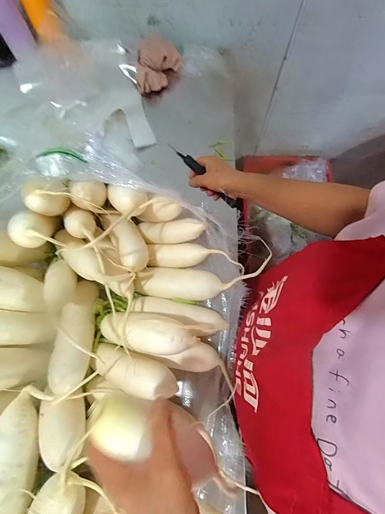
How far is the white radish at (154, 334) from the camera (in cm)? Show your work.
Opposite edges: (100, 322), (195, 344)
True size ≈ 15.9 cm
Size in pixels = √((195 − 100)² + (344 − 322)²) = 98 px
Focal length ≈ 250 px
Distance from the camera = focal length × true size ÷ size in pixels = 250 × 15.9 ÷ 98 = 40.6 cm
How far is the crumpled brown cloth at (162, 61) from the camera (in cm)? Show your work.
Opposite edges: (156, 34), (156, 93)
True size ≈ 16.4 cm
Size in pixels = 93 − 34 = 59 px
Distance from the camera = focal length × true size ÷ size in pixels = 250 × 16.4 ÷ 59 = 69.5 cm
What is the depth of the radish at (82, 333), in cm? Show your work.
Opposite edges: (86, 281), (60, 394)
True size ≈ 19.8 cm
Size in pixels = √((86 − 60)² + (394 − 281)²) = 116 px
Distance from the camera = focal length × true size ÷ size in pixels = 250 × 19.8 ÷ 116 = 42.7 cm
